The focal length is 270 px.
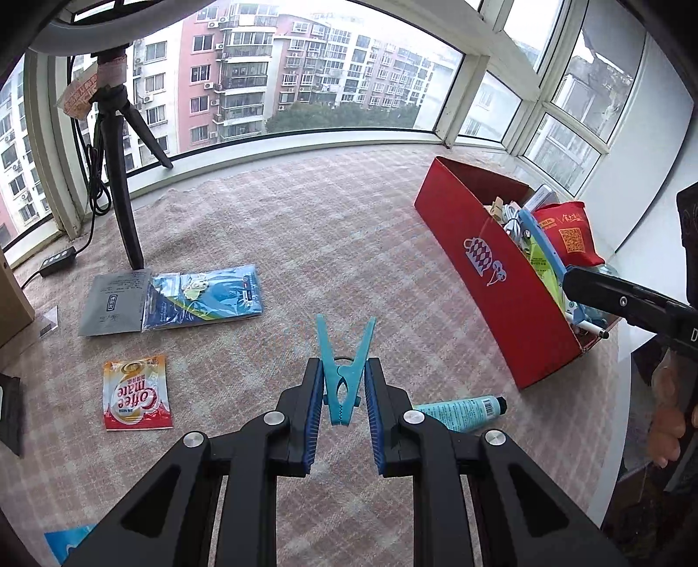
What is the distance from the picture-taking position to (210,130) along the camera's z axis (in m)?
0.323

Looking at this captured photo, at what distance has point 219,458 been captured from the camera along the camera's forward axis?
63 mm

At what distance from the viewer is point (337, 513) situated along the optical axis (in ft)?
0.450

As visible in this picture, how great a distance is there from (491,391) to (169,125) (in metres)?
0.527

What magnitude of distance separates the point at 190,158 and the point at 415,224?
0.349 meters

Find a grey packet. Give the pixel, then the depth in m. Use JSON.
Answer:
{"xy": [114, 301], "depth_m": 0.177}

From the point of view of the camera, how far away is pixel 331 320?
23.1 centimetres

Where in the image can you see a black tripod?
(118, 175)

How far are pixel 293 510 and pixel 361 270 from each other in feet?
0.742

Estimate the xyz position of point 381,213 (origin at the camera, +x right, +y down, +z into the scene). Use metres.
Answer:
(0.050, -0.112, 0.350)

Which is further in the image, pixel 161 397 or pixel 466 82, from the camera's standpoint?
pixel 466 82

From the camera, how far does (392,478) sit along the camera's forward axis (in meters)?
0.160

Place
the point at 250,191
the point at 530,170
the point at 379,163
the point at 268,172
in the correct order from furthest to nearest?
the point at 530,170 → the point at 379,163 → the point at 268,172 → the point at 250,191

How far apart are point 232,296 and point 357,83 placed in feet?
1.585

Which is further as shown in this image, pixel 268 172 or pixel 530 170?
pixel 530 170

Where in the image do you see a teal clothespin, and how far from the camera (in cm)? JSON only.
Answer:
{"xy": [345, 371], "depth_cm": 11.6}

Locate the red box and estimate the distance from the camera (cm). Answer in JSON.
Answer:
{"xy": [480, 271], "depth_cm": 27.2}

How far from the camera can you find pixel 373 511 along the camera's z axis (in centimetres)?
14.2

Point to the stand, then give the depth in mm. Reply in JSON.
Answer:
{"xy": [541, 242], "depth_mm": 121}

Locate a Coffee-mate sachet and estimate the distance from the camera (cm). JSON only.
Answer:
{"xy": [135, 393], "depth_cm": 14.8}

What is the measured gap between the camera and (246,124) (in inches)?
14.07

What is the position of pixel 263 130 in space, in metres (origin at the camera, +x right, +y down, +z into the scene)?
(-0.142, -0.288, 0.386)

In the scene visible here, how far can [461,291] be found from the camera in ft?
0.960
